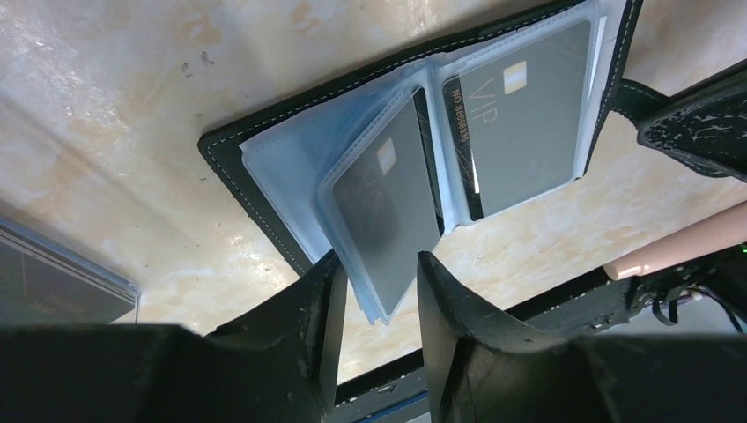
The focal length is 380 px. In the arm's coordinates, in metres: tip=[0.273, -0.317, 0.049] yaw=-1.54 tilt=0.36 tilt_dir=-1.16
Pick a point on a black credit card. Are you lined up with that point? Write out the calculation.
Black credit card: pixel (514, 99)
Going straight down, the gripper lands at: (379, 260)
Offset right in the image ≈ 0.058 m
Offset up in the image ≈ 0.051 m
Image right, in the arm's axes = (cos(yaw), sin(yaw)) = (cos(-1.54), sin(-1.54)) = (0.031, -1.000)
Image up, in the arm's axes = (-sin(yaw), cos(yaw)) = (1.000, 0.031)
Move = offset right * image right + offset up * image up = 0.058 * (0.031, -1.000) + 0.051 * (1.000, 0.031) = (0.053, -0.056) m
Target = tip + move = (0.273, -0.317) + (0.053, -0.056) = (0.326, -0.373) m
Distance to move = sqrt(0.053^2 + (-0.056)^2) = 0.077 m
Lined up (within 0.02 m)? 0.077 >= 0.02, so no
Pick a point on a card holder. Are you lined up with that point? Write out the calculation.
Card holder: pixel (421, 144)
Going straight down, the gripper lands at: (379, 260)
Offset right in the image ≈ 0.022 m
Offset up in the image ≈ 0.037 m
Image right, in the arm's axes = (cos(yaw), sin(yaw)) = (cos(-1.54), sin(-1.54)) = (0.031, -1.000)
Image up, in the arm's axes = (-sin(yaw), cos(yaw)) = (1.000, 0.031)
Move = offset right * image right + offset up * image up = 0.022 * (0.031, -1.000) + 0.037 * (1.000, 0.031) = (0.038, -0.021) m
Target = tip + move = (0.273, -0.317) + (0.038, -0.021) = (0.311, -0.338) m
Distance to move = sqrt(0.038^2 + (-0.021)^2) = 0.043 m
Lined up (within 0.02 m)? 0.043 >= 0.02, so no
